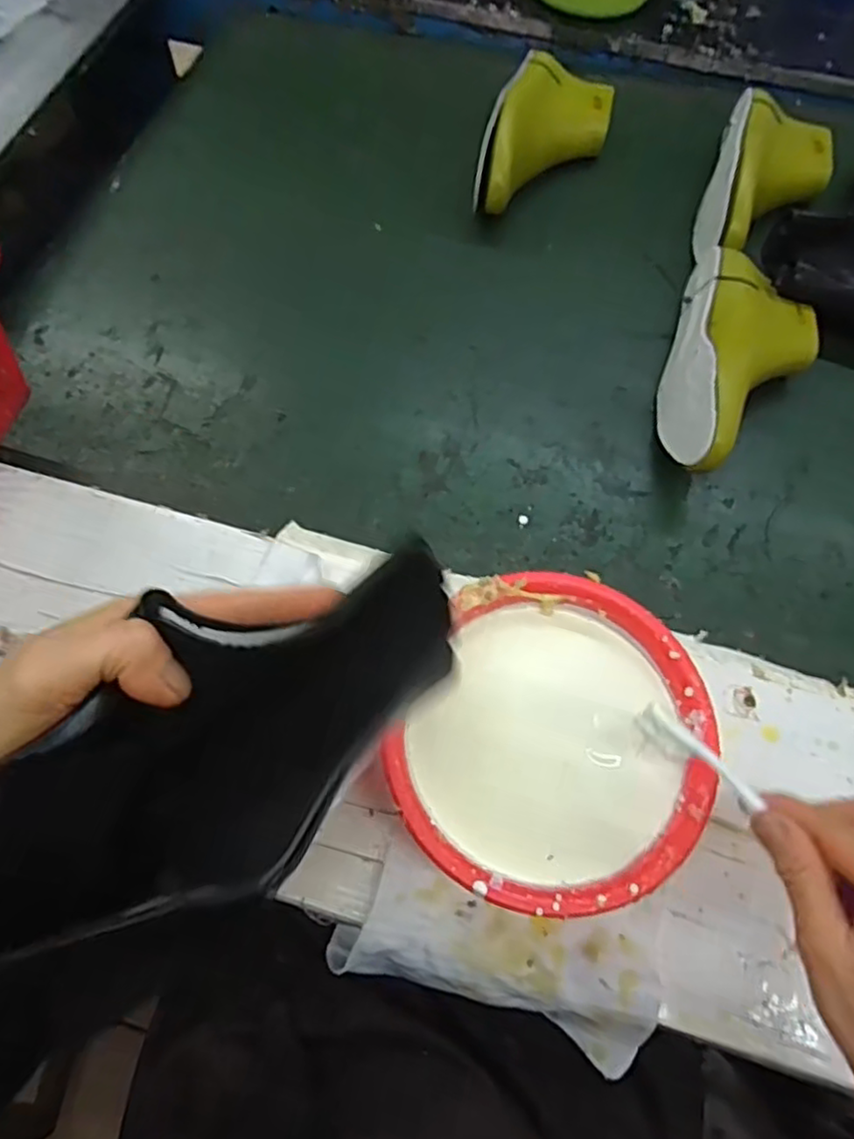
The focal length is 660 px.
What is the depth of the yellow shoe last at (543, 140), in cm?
71.4
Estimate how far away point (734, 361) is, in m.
0.538
